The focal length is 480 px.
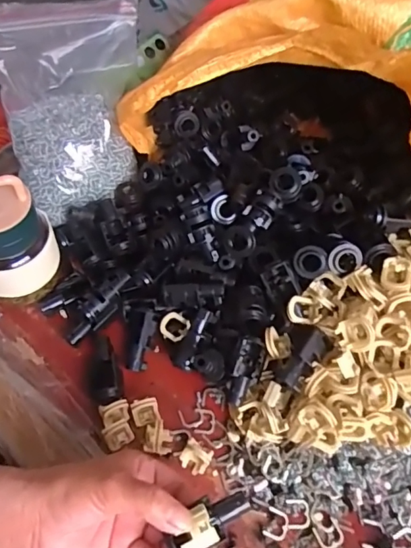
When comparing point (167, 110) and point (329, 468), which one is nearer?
point (329, 468)

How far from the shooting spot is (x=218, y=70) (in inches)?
15.72

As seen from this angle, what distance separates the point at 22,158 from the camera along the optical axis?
0.438 metres

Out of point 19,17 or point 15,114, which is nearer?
point 19,17

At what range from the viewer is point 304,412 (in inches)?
14.30

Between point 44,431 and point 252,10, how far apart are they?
0.386 m

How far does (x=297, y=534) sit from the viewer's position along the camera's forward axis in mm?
363

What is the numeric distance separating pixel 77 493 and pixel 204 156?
12.20 inches

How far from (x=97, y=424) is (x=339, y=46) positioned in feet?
1.197

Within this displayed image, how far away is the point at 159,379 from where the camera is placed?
416 millimetres

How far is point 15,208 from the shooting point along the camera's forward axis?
0.365 metres

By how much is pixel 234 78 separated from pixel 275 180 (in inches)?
7.10

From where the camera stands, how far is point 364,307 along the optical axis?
38.9 centimetres

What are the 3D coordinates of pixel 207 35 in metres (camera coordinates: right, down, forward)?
(0.001, -0.211, 0.410)

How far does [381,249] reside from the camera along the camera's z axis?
1.302 ft

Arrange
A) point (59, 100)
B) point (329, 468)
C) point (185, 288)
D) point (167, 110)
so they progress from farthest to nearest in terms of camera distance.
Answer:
point (167, 110)
point (59, 100)
point (185, 288)
point (329, 468)

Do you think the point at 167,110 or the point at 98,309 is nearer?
the point at 98,309

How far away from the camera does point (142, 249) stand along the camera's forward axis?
45.3cm

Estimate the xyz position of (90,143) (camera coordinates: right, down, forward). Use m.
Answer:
(-0.108, -0.123, 0.432)

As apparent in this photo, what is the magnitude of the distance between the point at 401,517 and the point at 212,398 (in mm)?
157

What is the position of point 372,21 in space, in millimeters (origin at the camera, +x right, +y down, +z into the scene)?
(133, -205, 388)

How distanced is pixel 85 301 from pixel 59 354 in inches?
2.20

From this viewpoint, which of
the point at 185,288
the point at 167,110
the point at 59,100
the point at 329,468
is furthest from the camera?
the point at 167,110
